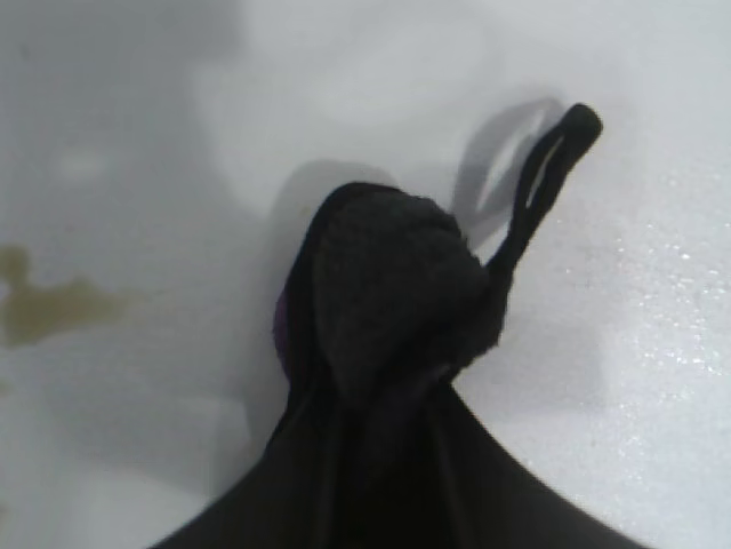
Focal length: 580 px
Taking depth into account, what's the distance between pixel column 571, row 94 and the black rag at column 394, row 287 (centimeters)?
6.3 cm
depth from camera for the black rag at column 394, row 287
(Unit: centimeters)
10.7 cm
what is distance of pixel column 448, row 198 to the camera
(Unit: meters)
0.134 m
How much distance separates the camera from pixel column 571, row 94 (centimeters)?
13.1 cm
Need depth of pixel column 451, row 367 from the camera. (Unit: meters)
0.110 m
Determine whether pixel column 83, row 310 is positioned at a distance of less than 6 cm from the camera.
No
